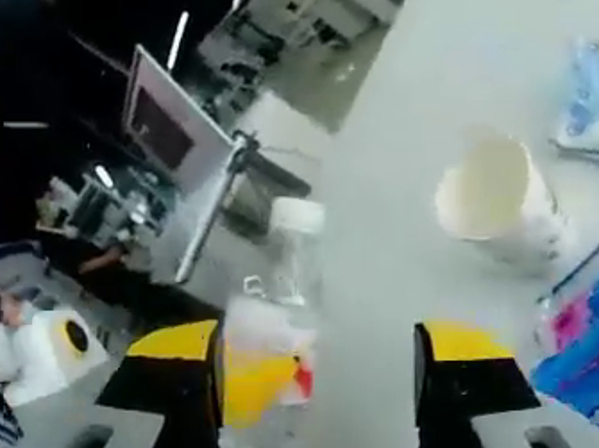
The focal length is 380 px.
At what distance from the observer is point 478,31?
42.4 cm

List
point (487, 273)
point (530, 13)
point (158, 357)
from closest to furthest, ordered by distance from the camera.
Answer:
point (158, 357) < point (487, 273) < point (530, 13)

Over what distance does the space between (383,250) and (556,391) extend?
25.8 centimetres

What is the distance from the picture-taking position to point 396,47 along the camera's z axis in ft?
2.206

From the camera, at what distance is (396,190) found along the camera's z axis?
0.432m

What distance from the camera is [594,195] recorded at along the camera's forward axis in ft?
0.650

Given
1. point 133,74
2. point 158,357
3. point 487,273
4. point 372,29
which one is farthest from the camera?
point 372,29

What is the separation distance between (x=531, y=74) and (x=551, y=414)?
0.352 metres

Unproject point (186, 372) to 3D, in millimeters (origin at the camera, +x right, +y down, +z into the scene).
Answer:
(-27, 37, 84)

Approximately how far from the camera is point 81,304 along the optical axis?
12.390 ft

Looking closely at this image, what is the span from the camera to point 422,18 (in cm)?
61.9

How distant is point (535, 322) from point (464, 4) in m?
0.522

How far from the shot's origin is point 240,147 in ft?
1.981

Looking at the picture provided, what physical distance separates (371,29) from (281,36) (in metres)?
1.277

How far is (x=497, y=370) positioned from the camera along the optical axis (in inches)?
3.16

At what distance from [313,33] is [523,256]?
4760 millimetres

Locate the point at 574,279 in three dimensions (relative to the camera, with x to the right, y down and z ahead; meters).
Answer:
(0.160, 0.041, 0.180)

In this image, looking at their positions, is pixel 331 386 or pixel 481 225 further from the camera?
pixel 331 386

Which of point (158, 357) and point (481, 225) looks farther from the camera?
point (481, 225)

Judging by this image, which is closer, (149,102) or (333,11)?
(149,102)

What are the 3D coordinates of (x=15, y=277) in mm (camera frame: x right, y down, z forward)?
(-3119, 757, 3300)

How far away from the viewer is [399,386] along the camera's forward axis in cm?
27.8

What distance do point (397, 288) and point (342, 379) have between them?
10.4 cm
